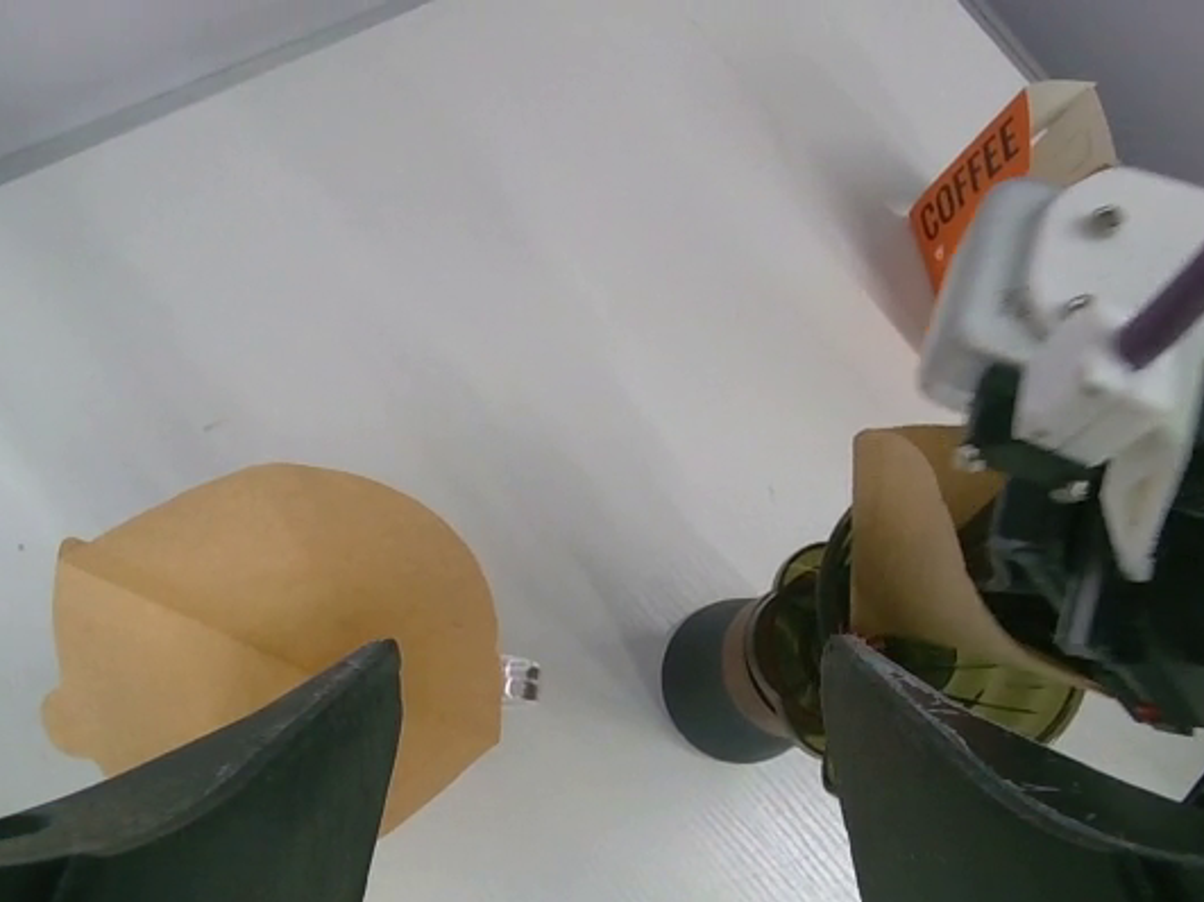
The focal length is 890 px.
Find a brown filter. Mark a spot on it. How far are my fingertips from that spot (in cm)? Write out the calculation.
Where the fingertips would meet: pixel (608, 656), depth ≈ 14.9 cm
Brown filter: pixel (246, 583), depth ≈ 25.9 cm
Forward = object depth - fingertip depth = 25.9 - 14.9 = 11.0 cm
Right of the fingertips ≈ -10.8 cm
Down from the fingertips ≈ -0.8 cm
Total distance = √(forward² + right² + down²) = √(11.0² + (-10.8)² + (-0.8)²) = 15.4 cm
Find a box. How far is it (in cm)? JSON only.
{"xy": [1053, 134], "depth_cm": 54.9}
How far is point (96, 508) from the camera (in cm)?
44.1
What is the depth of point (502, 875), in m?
0.444
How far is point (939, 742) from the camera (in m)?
0.097
